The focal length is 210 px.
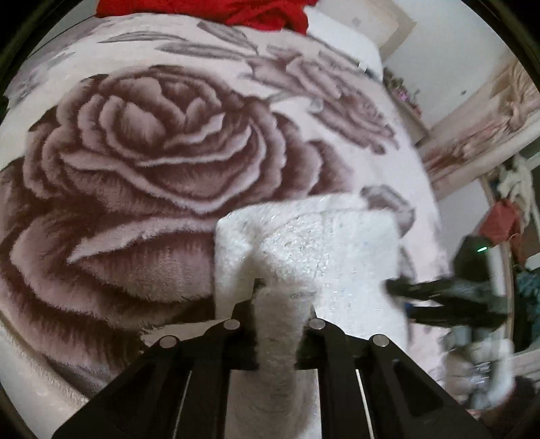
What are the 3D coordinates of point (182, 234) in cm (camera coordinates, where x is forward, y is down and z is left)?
(17.9, 0.4, 7.9)

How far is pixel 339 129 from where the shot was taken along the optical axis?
370 mm

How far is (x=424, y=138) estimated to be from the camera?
1.094m

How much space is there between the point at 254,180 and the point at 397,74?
155.4 centimetres

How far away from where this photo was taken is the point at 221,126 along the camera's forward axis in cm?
24.2

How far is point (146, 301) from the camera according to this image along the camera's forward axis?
0.144 meters

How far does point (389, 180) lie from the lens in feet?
1.280

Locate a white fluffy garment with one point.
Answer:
[303,243]

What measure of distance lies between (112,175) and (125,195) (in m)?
0.030

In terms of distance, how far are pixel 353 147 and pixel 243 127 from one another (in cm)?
23.2

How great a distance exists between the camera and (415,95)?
1015mm

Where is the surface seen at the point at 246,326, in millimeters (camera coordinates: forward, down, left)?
(81, 40, 9)

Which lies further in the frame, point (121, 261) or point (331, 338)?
point (121, 261)

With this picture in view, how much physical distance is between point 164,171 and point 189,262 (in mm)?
98

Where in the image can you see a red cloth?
(263, 13)

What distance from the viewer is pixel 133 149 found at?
0.585 feet

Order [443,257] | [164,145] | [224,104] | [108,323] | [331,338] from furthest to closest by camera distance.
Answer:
[443,257]
[224,104]
[164,145]
[108,323]
[331,338]

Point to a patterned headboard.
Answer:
[489, 124]

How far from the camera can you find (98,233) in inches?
5.51

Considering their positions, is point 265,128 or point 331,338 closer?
point 331,338
